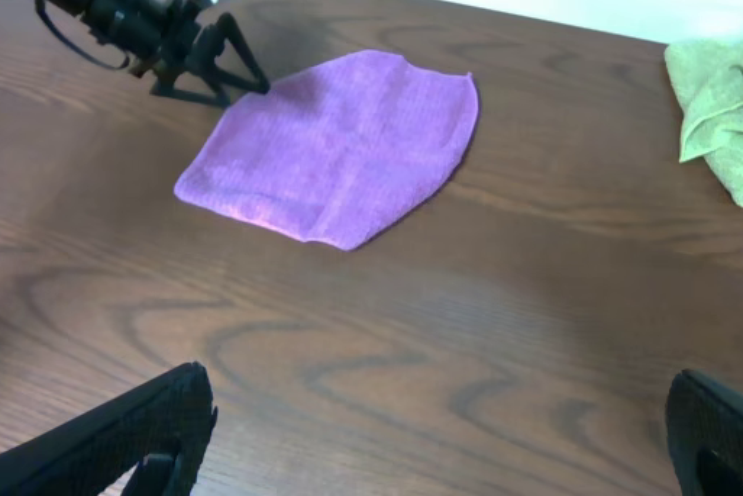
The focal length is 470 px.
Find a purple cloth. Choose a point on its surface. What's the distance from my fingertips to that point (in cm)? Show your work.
Where the fingertips would meet: at (433, 405), depth: about 9.5 cm
Purple cloth: at (330, 153), depth: about 55.0 cm
Ahead = object depth - fingertip depth = 55.0 - 9.5 = 45.5 cm
Right of the fingertips: about -12.1 cm
Down from the fingertips: about -12.8 cm
Straight-line distance = sqrt(ahead^2 + right^2 + down^2) = sqrt(45.5^2 + (-12.1)^2 + (-12.8)^2) = 48.8 cm
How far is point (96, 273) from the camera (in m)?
0.469
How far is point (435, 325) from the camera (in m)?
0.451
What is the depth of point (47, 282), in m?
0.464
